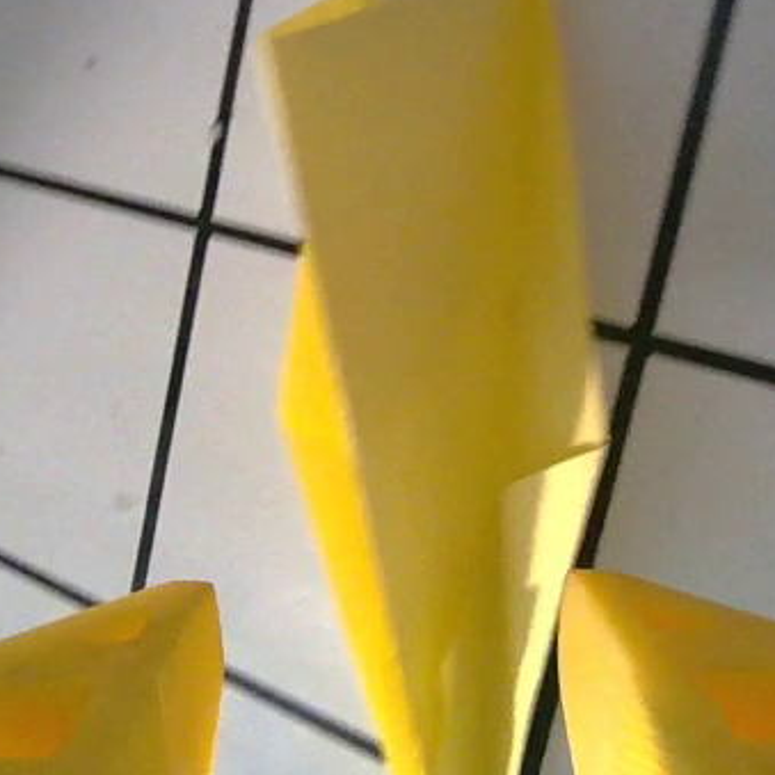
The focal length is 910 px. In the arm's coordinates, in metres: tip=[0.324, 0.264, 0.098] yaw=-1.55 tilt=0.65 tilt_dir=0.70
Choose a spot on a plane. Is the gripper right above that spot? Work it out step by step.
Plane: pixel (435, 305)
Spot straight below the gripper: (555, 499)
Offset right in the picture ≈ -0.013 m
Offset up in the picture ≈ 0.033 m
Picture right, in the arm's axes = (cos(yaw), sin(yaw)) = (cos(-1.55), sin(-1.55)) = (0.021, -1.000)
Picture up, in the arm's axes = (-sin(yaw), cos(yaw)) = (1.000, 0.021)
Move = offset right × picture right + offset up × picture up = -0.013 × (0.021, -1.000) + 0.033 × (1.000, 0.021) = (0.033, 0.014) m
New position = tip + move = (0.324, 0.264) + (0.033, 0.014) = (0.357, 0.278) m
Distance to move = √(0.033² + 0.014²) = 0.036 m
Lined up (within 0.02 m)? 0.036 ≥ 0.02, so no
